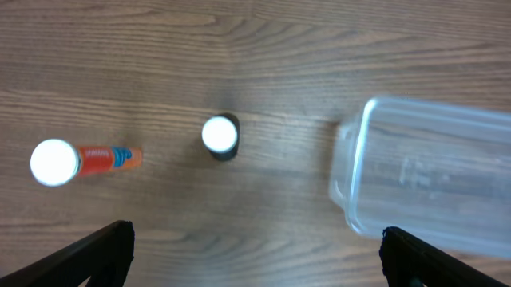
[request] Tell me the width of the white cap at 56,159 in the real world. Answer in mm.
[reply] 36 mm.
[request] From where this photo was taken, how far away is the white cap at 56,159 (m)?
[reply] 0.197 m.
